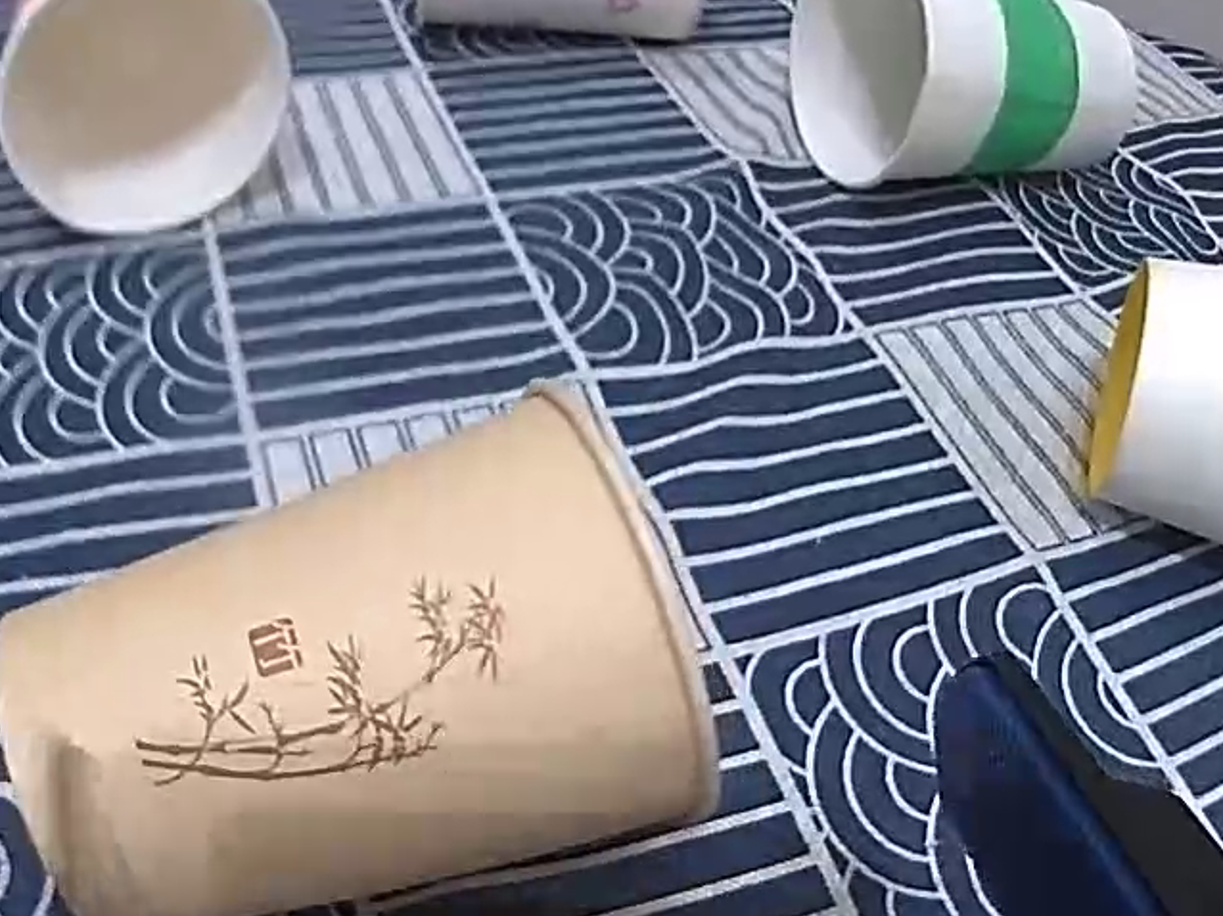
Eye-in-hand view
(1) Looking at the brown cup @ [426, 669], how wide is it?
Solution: Width-wise, the brown cup @ [426, 669] comes in at 2.1 inches.
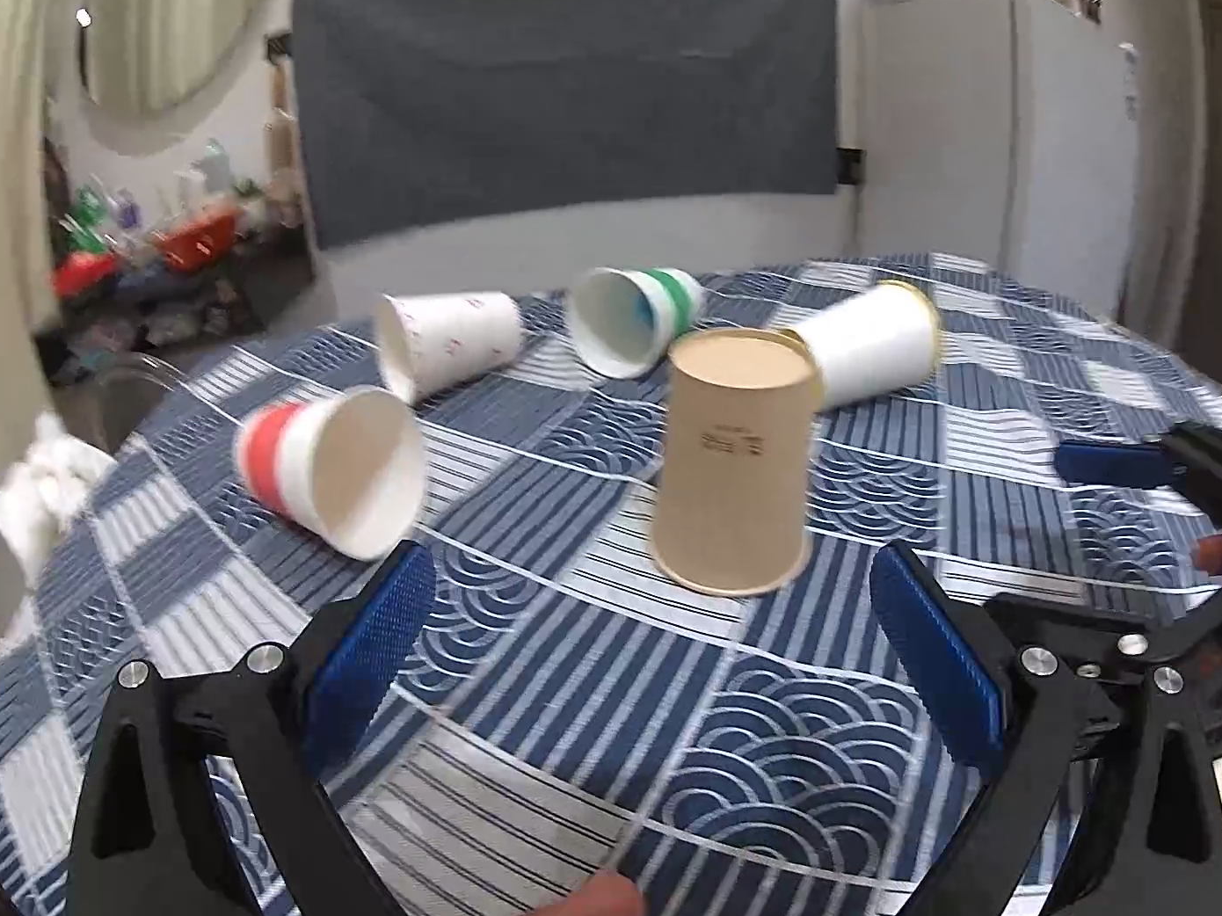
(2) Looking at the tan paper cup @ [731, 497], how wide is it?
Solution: Width-wise, the tan paper cup @ [731, 497] comes in at 2.0 inches.
